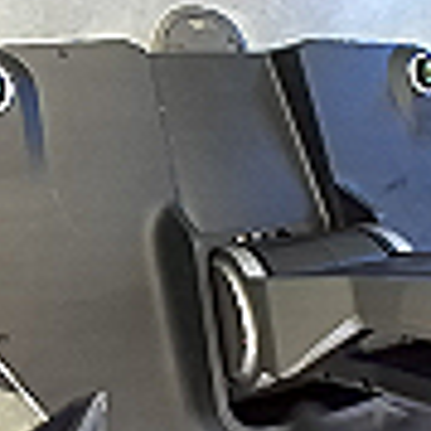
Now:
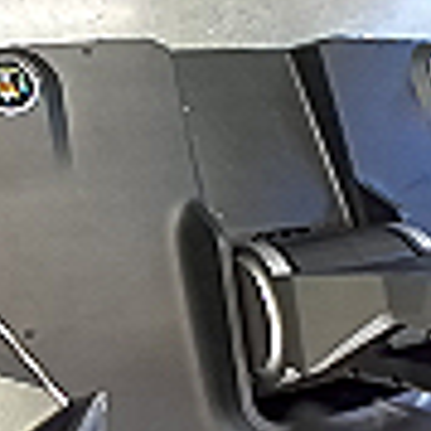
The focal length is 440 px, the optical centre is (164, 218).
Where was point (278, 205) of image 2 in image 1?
[256, 208]
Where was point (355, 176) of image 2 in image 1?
[335, 180]
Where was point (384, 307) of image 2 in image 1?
[352, 312]
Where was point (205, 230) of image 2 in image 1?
[181, 233]
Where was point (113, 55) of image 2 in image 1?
[89, 57]
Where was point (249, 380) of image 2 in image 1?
[225, 384]
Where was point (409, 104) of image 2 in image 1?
[387, 107]
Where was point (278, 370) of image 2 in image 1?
[253, 375]
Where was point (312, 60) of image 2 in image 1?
[292, 65]
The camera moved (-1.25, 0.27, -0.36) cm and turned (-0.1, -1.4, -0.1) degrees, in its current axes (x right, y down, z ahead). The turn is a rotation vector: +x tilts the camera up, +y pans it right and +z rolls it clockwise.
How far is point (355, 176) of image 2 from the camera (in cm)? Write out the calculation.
Same point in image 1: (335, 180)
Lens distortion: small
With the camera's turn undone = (335, 180) rotated by (0.1, 1.4, 0.1) degrees = (348, 179)
Disparity in x = 348 − 355 = -7 px, too small to triangulate
Estimated depth ≈ 51.2 cm
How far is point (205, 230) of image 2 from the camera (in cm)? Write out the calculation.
Same point in image 1: (181, 233)
Lens distortion: small
With the camera's turn undone = (181, 233) rotated by (0.1, 1.4, 0.1) degrees = (192, 232)
Disparity in x = 192 − 205 = -13 px
Pixels from centre = 192 − 164 = 28 px
Depth = (focal length × move right − pixels from centre × move ahead) / disparity = (440 × (-1.25) − 28 × (-0.36)) / (-13) = (-550 − (-10.08)) / (-13) = -539.92 / (-13) = 41.5 cm
